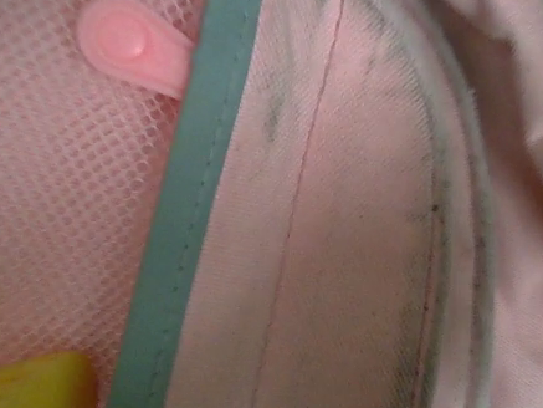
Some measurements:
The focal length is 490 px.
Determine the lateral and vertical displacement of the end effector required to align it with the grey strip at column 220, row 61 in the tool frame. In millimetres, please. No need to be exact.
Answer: Left 22 mm and up 54 mm
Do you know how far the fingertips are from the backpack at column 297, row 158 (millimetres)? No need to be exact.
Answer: 44 mm
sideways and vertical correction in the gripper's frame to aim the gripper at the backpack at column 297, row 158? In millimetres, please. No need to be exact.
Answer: Left 8 mm and up 34 mm
